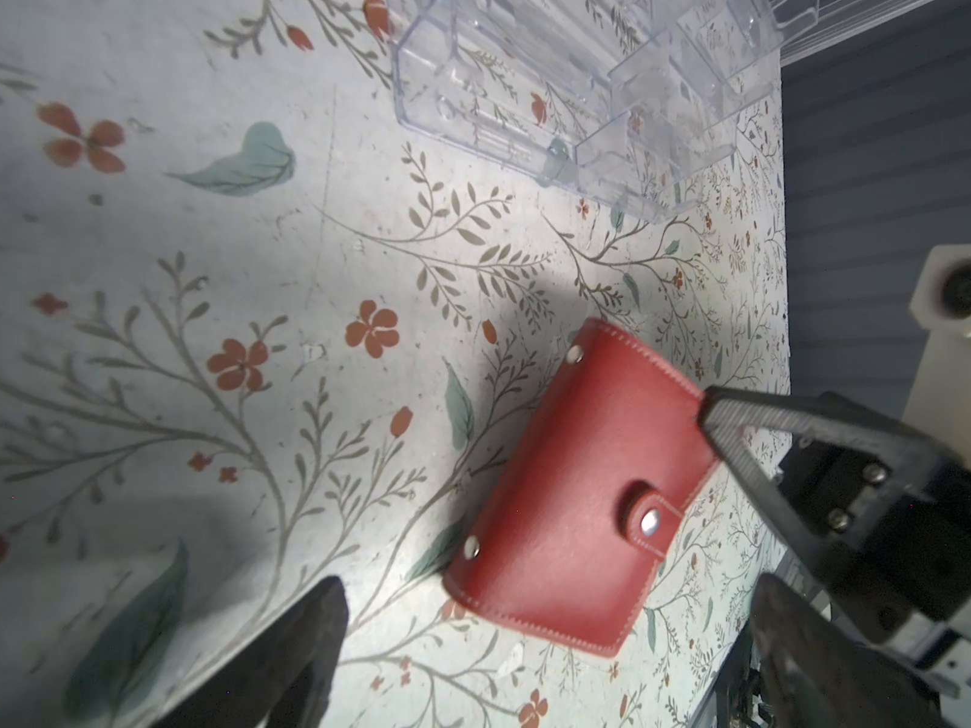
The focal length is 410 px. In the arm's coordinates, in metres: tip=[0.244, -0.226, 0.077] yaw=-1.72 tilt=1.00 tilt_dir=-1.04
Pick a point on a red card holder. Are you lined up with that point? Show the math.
Red card holder: pixel (613, 461)
Spot straight below the gripper: (402, 540)
Error right in the picture ≈ 0.048 m
Error up in the picture ≈ 0.022 m
Picture right, in the arm's axes = (cos(yaw), sin(yaw)) = (cos(-1.72), sin(-1.72)) = (-0.149, -0.989)
Picture up, in the arm's axes = (-sin(yaw), cos(yaw)) = (0.989, -0.149)
Move = error right × picture right + error up × picture up = 0.048 × (-0.149, -0.989) + 0.022 × (0.989, -0.149) = (0.015, -0.051) m
Target = tip + move = (0.244, -0.226) + (0.015, -0.051) = (0.259, -0.277) m
Length of the move = √(0.015² + (-0.051)²) = 0.053 m
Lined up (within 0.02 m)? 0.053 ≥ 0.02, so no
